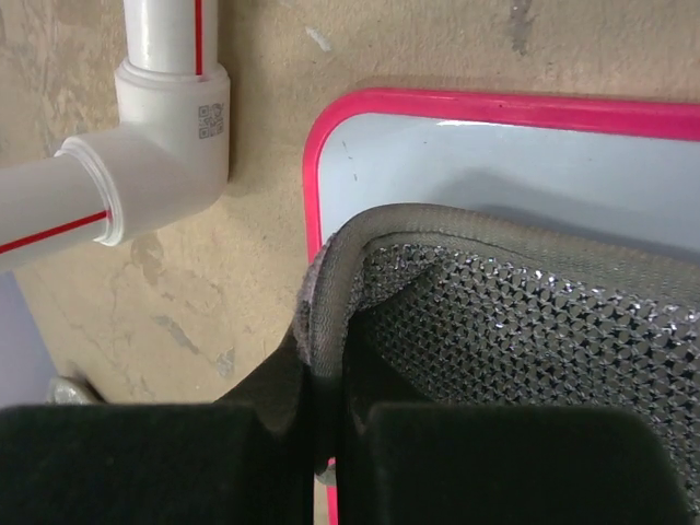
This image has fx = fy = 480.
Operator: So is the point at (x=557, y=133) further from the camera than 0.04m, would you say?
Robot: Yes
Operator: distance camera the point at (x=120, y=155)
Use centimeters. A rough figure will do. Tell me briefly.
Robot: The camera sees the point at (x=120, y=155) at a depth of 13cm.
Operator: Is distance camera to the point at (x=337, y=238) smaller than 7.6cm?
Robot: No
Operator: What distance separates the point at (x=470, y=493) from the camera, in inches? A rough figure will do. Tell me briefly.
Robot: From the viewpoint of this photo, the point at (x=470, y=493) is 1in away.
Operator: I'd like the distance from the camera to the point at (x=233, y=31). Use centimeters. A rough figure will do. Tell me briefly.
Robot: Measured from the camera, the point at (x=233, y=31) is 14cm away.
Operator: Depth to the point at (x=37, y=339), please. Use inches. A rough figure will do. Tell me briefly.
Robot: The point at (x=37, y=339) is at a depth of 19in.
